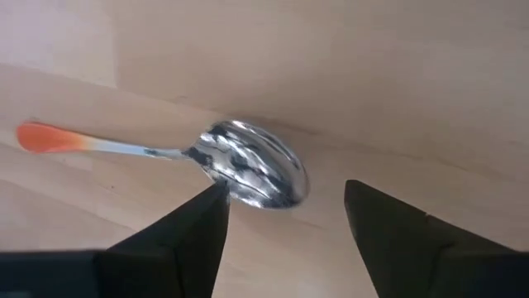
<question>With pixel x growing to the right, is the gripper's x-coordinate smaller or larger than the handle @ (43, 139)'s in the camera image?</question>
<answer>larger</answer>
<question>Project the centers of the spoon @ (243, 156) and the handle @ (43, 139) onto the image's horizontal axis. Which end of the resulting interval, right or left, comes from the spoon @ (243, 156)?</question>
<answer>right</answer>
